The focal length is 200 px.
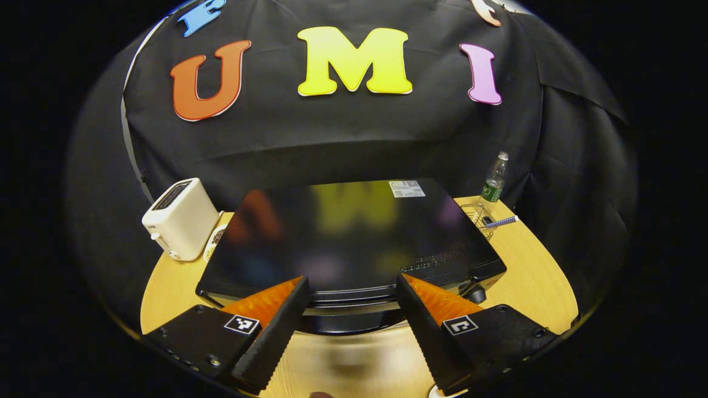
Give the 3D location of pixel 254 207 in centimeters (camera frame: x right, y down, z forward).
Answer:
(-13.6, 1.3, 24.1)

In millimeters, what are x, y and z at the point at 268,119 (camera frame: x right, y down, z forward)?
(-239, -251, 464)

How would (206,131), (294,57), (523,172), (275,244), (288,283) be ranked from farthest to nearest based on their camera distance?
1. (523,172)
2. (206,131)
3. (294,57)
4. (275,244)
5. (288,283)

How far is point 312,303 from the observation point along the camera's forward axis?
129mm

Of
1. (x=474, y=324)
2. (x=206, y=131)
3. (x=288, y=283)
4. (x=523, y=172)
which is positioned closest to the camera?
(x=474, y=324)

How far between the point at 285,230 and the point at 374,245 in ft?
0.317

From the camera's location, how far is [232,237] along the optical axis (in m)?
0.190

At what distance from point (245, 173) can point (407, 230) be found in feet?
1.763

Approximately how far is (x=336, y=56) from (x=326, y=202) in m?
0.473

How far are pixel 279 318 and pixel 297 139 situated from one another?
51.9 cm

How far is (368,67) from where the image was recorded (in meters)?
0.424

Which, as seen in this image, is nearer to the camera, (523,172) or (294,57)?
(294,57)

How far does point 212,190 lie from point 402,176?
2.142 feet

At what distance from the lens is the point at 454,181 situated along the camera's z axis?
0.644 m

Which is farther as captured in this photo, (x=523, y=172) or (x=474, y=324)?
(x=523, y=172)

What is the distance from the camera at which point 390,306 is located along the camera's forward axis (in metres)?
0.138

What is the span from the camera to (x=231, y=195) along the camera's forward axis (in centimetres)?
56.4

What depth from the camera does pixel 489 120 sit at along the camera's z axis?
0.514 meters

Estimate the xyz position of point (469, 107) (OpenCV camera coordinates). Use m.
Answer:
(0.375, -0.340, 0.488)

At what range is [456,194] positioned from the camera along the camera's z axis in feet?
2.234

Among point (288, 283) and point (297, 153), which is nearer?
point (288, 283)

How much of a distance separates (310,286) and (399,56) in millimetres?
636

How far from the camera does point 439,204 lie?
9.12 inches
